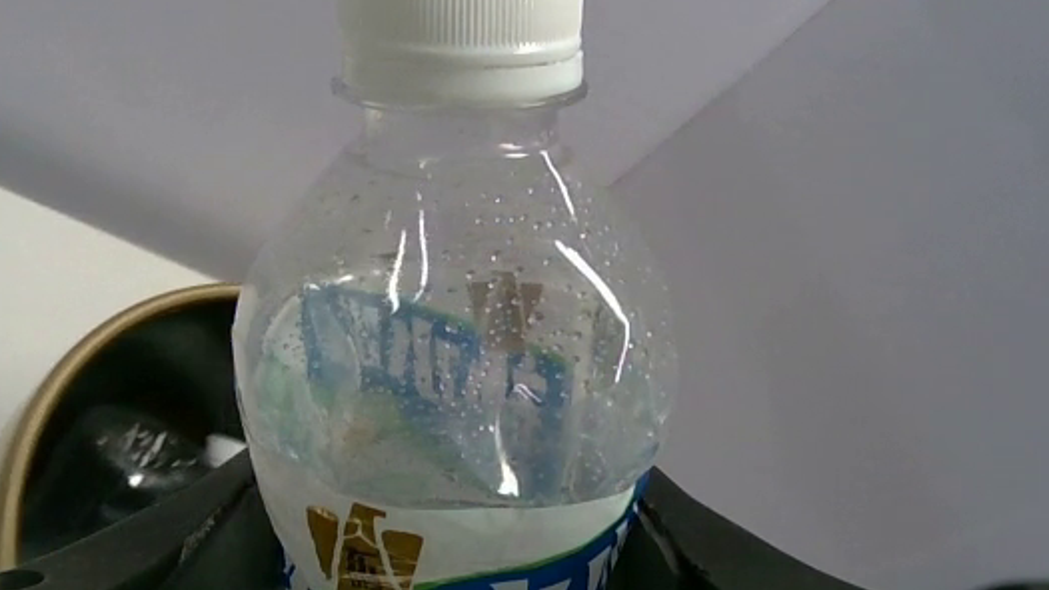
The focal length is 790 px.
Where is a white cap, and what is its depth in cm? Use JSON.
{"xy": [456, 15], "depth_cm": 8.4}
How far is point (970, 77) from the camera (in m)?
0.47
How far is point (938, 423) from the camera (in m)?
0.41
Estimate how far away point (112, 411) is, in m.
0.27
